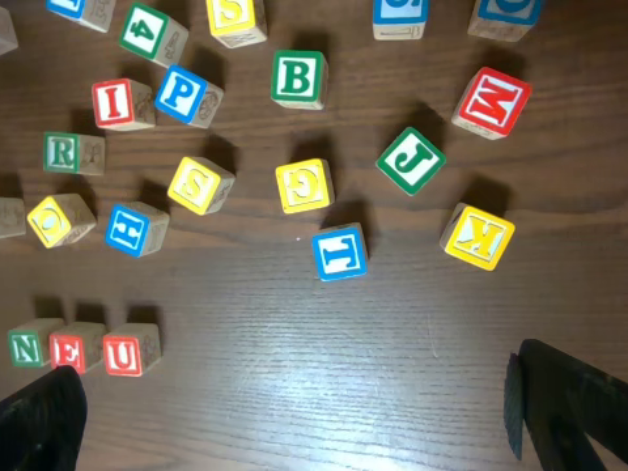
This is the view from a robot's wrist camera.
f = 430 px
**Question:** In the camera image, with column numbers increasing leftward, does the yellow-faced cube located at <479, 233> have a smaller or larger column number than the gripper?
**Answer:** smaller

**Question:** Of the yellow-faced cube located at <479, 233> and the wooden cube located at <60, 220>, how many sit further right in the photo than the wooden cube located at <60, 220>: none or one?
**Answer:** one

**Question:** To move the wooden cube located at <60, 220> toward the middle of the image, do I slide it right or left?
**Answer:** right

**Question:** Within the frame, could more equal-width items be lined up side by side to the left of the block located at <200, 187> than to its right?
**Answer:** no

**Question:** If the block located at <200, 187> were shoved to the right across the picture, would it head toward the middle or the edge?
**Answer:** the middle

